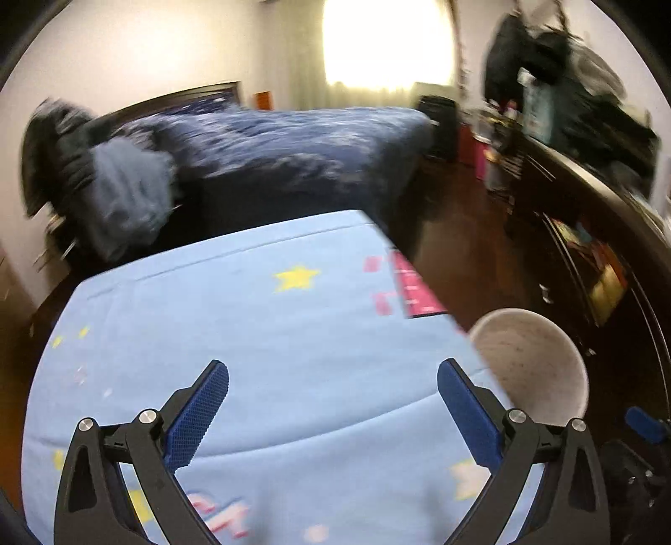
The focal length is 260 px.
Q1. What's the camera depth reading for the point at <304, 141>? Answer in inches. Answer in JSON.
A1. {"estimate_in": 23.9}

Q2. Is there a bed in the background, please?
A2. Yes, there is.

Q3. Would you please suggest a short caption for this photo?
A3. Robot gripper over a cloth-covered surface in a bedroom

Q4. Measure the straight-line distance from the point at <274, 130> to the blue star-print cloth at <261, 334>. Answer in inches. Answer in JSON.
A4. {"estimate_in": 34.1}

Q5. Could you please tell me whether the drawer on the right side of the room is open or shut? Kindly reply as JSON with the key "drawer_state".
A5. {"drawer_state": "open"}

Q6. Is the distance from the camera to the point at <440, 162> greater than the distance to the blue star-print cloth at <261, 334>? Answer in JSON.
A6. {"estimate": true}

Q7. Is the point at <290, 502> nearer the camera than the point at <397, 233> is? Answer in JSON.
A7. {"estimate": true}

